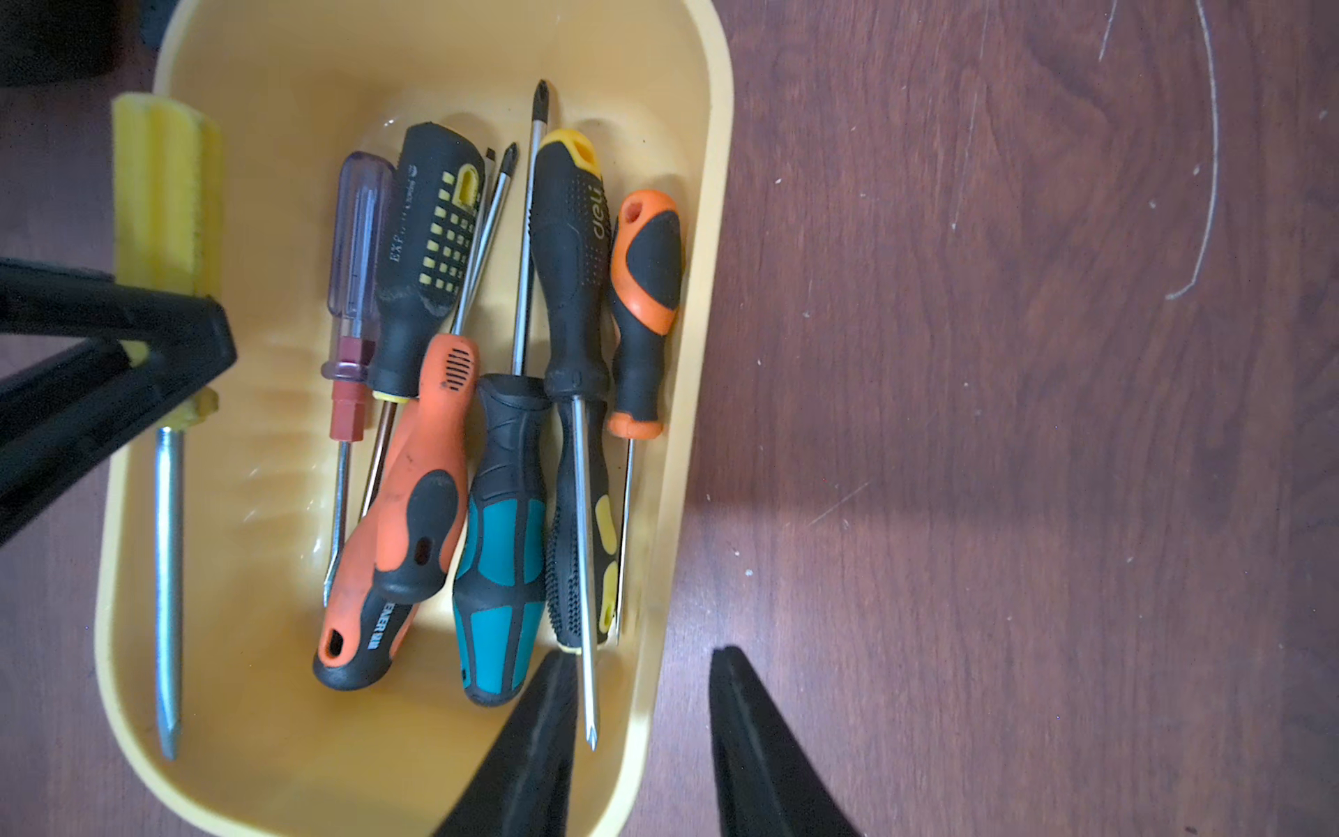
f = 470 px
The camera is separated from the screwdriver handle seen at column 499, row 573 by 6 inches.
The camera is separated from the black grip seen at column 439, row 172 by 6 inches.
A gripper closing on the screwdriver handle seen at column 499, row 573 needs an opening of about 1 inch.
